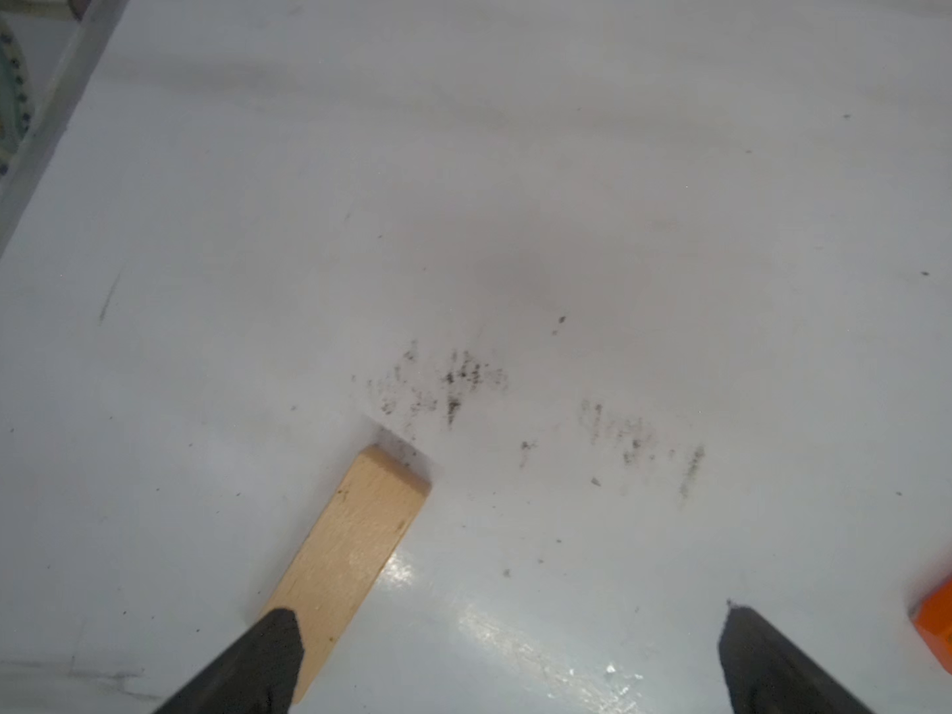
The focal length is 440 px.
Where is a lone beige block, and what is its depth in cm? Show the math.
Position in the image: (351, 568)
Edge pixels: (299, 550), (369, 593)
Apparent size = sqrt((369 - 299)^2 + (593 - 550)^2) = 82 px
True size ≈ 2.9 cm
Distance = focal length * true size / apparent size = 440 * 2.9 / 82 = 15.6 cm
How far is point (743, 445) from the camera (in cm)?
17.6
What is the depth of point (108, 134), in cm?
16.6
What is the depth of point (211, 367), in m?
0.171
